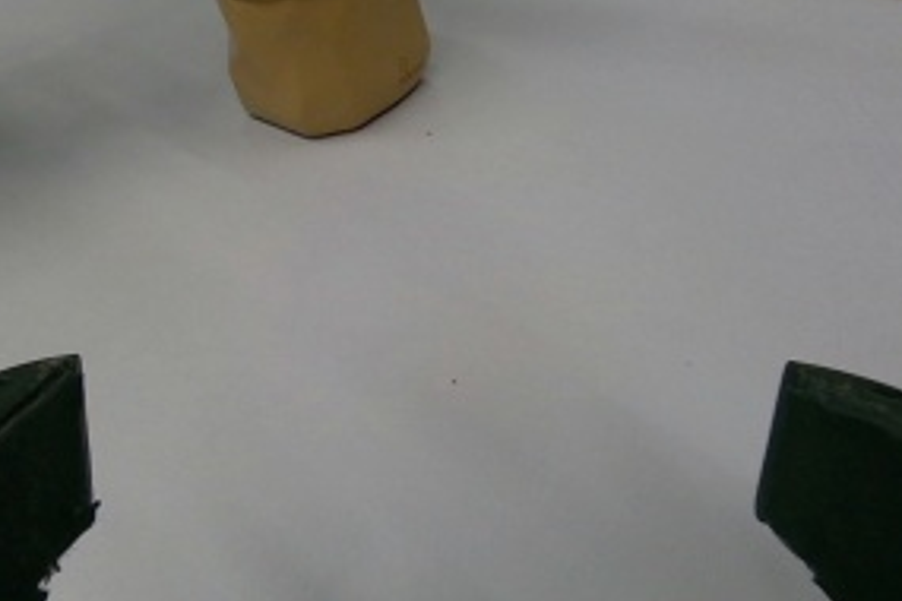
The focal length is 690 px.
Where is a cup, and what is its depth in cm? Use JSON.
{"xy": [324, 42], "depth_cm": 25.1}
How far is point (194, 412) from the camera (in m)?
0.19
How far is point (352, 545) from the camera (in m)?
0.16
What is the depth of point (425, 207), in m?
0.24
